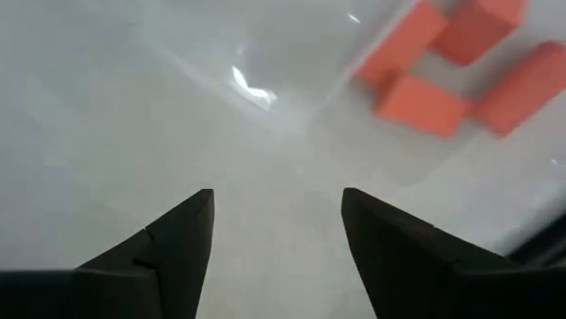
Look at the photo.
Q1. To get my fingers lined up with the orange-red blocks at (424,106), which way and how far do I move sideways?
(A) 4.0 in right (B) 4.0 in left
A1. A

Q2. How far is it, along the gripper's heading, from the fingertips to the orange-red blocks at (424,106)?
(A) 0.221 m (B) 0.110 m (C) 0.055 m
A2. B

